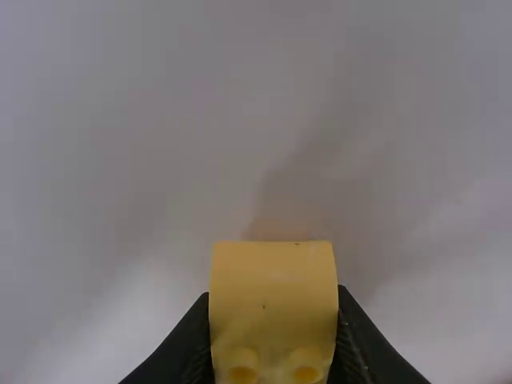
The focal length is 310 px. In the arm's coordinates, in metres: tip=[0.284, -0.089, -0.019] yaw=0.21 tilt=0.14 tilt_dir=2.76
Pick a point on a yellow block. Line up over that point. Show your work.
Yellow block: pixel (274, 297)
Where the gripper would land: (264, 308)
Gap right in the image ≈ 0.003 m
Gap up in the image ≈ 0.015 m
Image right, in the arm's axes = (cos(yaw), sin(yaw)) = (cos(0.21), sin(0.21)) = (0.978, 0.208)
Image up, in the arm's axes = (-sin(yaw), cos(yaw)) = (-0.208, 0.978)
Move = gap right × image right + gap up × image up = 0.003 × (0.978, 0.208) + 0.015 × (-0.208, 0.978) = (0.000, 0.015) m
Target = tip + move = (0.284, -0.089) + (0.000, 0.015) = (0.284, -0.074) m
Distance to move = √(0.000² + 0.015²) = 0.015 m
Lined up before the move (within 0.02 m)? 0.015 < 0.02, so yes
